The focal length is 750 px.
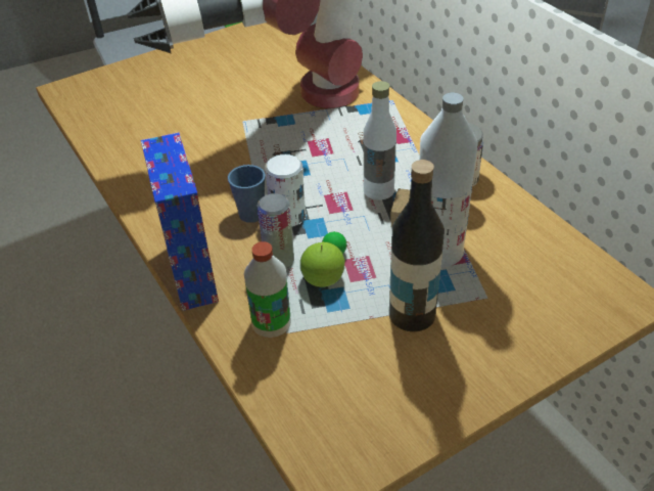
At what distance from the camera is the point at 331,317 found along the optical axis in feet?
3.982

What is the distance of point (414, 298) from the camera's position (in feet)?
3.712

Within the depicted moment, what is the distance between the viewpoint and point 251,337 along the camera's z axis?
1.191 meters

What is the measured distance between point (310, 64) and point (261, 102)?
0.477 ft

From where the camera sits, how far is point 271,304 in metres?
1.135

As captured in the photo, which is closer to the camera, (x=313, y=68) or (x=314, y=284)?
(x=314, y=284)

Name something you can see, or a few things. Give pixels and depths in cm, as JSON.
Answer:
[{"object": "can", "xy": [287, 183], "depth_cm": 129.8}, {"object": "bottle", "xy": [267, 292], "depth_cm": 111.5}]

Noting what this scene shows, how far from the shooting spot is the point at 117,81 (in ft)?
5.784

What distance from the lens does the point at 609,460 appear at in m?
1.867

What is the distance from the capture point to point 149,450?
6.356 feet

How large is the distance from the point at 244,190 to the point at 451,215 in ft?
1.206

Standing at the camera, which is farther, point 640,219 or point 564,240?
point 640,219

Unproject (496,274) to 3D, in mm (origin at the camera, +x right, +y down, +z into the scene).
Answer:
(288, 50, 1272)

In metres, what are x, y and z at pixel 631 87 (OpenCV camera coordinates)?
(0.550, -0.286, 1.352)

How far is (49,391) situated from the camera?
208.3cm

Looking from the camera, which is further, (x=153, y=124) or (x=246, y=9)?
(x=153, y=124)

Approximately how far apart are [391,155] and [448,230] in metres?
0.207

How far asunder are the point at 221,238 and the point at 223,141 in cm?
30.0
